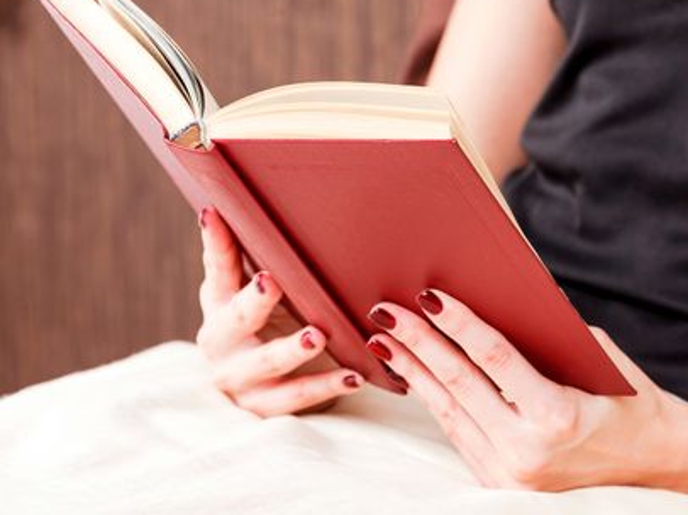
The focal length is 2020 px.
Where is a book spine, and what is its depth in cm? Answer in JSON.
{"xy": [278, 258], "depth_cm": 87.1}
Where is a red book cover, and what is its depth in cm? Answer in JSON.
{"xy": [373, 236], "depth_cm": 82.1}
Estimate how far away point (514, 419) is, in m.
0.860
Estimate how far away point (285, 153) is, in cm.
79.0
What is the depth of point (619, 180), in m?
1.027
